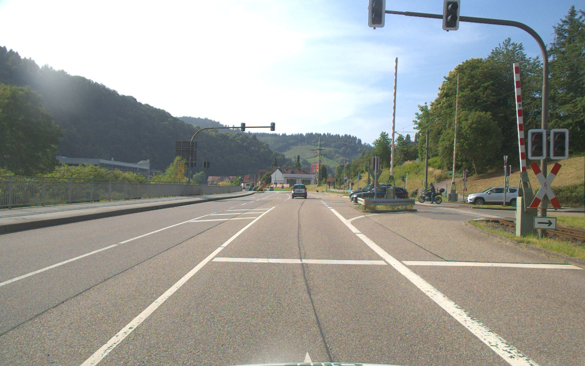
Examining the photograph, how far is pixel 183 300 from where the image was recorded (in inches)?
250

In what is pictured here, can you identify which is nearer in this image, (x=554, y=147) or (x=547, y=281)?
(x=547, y=281)

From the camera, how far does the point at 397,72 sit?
3023 cm

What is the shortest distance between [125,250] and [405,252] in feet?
20.4

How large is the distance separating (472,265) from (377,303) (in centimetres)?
391

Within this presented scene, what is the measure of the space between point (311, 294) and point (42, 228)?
36.9ft

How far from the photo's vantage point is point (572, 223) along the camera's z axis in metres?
22.3

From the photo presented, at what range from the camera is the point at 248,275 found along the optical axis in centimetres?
811

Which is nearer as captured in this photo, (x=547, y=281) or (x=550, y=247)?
(x=547, y=281)

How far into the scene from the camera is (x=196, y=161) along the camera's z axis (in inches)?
1933

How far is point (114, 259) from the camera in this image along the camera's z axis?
945 centimetres

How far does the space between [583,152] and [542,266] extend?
61068 mm

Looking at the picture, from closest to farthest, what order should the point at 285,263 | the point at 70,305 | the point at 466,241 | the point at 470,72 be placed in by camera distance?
1. the point at 70,305
2. the point at 285,263
3. the point at 466,241
4. the point at 470,72

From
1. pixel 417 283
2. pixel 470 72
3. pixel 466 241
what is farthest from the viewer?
pixel 470 72

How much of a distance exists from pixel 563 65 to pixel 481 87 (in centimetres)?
1054

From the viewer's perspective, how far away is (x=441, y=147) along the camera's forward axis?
6586 centimetres

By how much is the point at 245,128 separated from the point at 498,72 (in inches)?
1728

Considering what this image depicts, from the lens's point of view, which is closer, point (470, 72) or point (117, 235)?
point (117, 235)

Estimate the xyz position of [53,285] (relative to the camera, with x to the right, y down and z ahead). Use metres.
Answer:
(-3.47, 1.43, 7.01)

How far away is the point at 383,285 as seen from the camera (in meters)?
7.40

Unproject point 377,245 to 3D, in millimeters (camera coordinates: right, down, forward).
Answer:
(1971, 1544, 12127)

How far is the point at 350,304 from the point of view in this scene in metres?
6.17

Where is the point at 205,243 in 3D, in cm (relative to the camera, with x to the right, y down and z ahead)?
(-227, 149, 1213)
